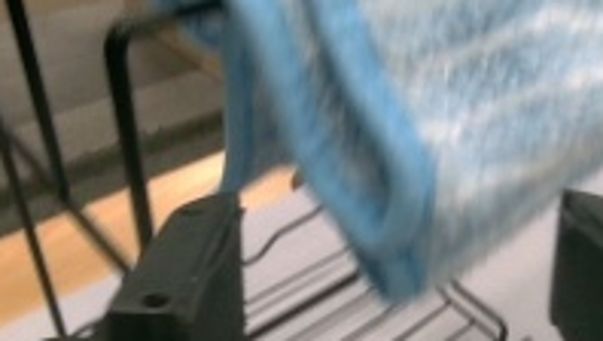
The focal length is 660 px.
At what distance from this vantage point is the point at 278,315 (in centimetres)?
41.2

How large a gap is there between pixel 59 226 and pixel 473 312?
0.30 metres

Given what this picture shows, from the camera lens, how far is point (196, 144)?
165.1 centimetres

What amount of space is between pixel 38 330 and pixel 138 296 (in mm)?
356

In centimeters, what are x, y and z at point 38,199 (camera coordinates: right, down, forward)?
(-55.6, 6.3, 142.4)

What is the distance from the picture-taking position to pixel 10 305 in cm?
42.9

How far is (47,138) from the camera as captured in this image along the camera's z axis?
183 mm

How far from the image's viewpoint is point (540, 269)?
46.1 cm

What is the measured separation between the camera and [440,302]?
430 mm

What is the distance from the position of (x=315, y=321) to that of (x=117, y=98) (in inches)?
12.05

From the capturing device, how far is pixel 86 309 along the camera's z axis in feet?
1.34

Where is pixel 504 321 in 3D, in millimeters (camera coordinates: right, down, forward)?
(122, 91, 389)

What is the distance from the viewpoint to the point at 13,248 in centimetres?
47.3

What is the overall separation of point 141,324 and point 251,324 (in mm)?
344

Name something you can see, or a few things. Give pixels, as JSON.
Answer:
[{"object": "blue towel", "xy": [476, 53]}]
